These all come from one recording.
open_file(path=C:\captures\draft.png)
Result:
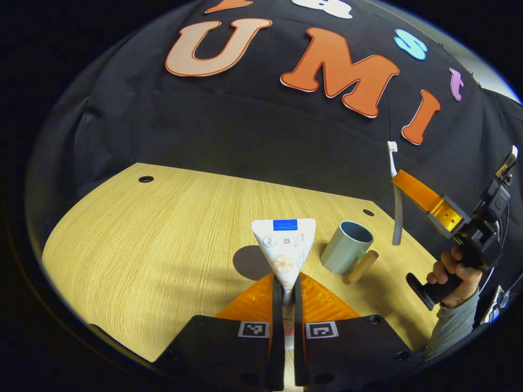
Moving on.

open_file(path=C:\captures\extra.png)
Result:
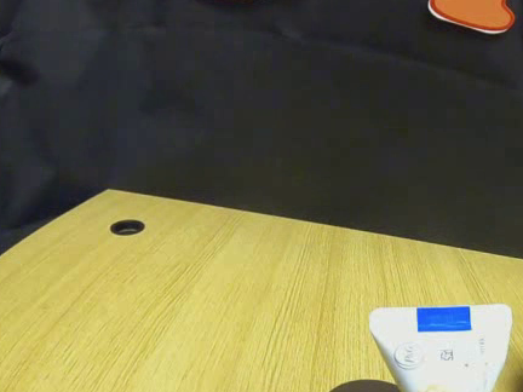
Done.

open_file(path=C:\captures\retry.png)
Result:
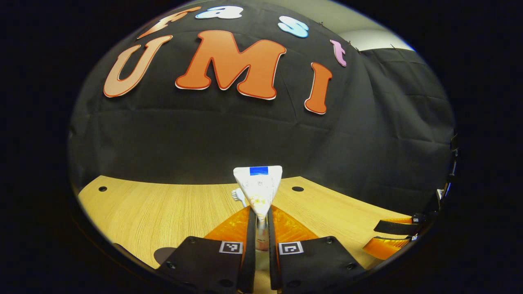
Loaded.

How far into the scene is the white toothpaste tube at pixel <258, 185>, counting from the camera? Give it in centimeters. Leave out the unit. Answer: 12.2
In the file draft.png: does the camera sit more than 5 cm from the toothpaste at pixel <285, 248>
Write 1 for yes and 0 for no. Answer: 1
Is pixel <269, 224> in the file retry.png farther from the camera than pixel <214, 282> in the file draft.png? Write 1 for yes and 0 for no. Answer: 0
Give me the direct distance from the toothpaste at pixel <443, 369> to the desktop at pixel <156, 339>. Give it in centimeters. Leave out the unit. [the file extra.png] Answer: 36.7
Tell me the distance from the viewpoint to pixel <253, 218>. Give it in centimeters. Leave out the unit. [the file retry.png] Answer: 10.4
